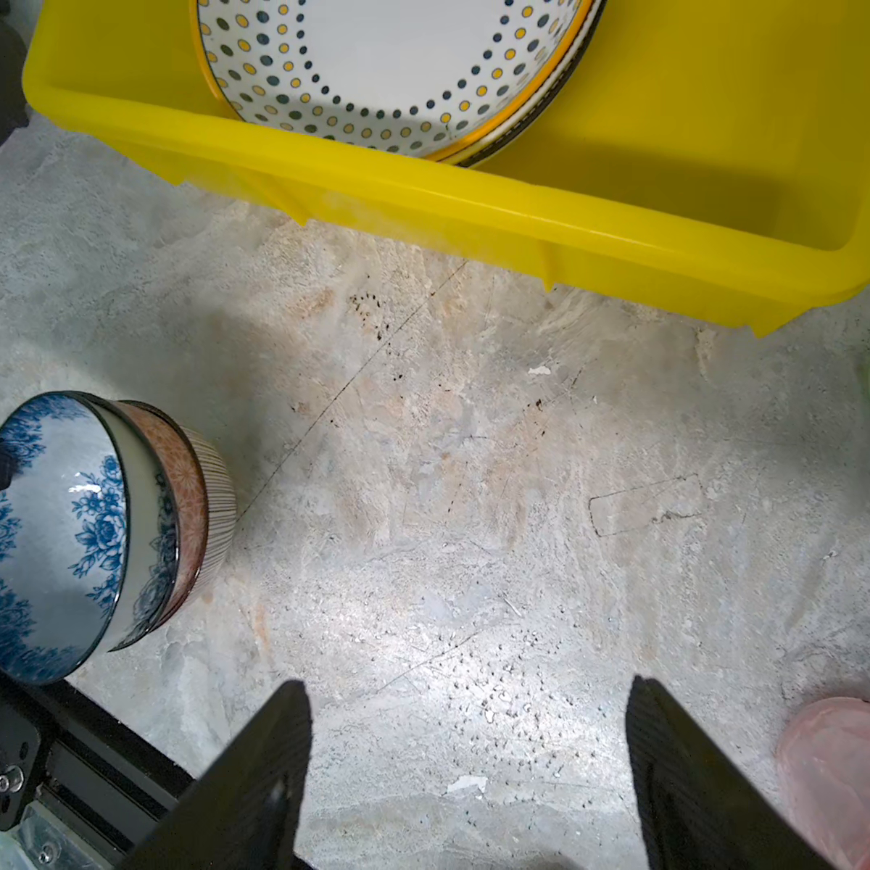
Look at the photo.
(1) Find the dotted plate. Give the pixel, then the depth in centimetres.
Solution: 391,60, 25.3 cm
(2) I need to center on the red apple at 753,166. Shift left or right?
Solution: No red apple in view
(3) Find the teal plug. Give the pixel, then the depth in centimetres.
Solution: Not visible
